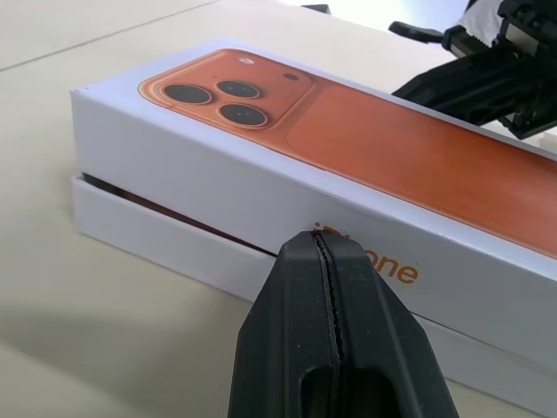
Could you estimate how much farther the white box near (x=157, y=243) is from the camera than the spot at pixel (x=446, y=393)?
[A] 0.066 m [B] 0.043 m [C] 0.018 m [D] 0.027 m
A
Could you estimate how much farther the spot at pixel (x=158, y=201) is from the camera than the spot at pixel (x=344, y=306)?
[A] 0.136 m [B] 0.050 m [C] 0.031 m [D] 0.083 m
B
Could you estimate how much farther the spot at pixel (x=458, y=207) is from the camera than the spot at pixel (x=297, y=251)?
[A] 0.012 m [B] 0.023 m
B
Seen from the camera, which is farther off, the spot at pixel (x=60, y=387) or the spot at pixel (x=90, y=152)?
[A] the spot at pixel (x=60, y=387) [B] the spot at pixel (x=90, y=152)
B
